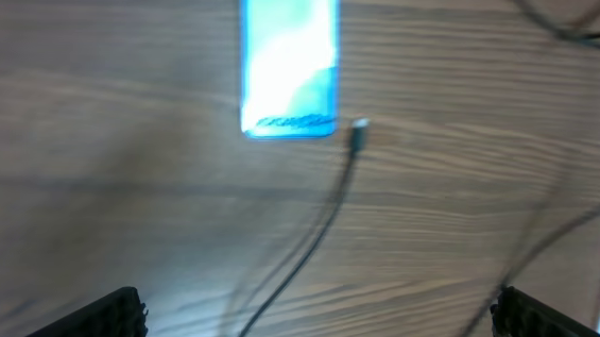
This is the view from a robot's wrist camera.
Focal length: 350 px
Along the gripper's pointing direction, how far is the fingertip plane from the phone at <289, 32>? 224 mm
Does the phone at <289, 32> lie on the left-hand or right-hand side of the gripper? Left
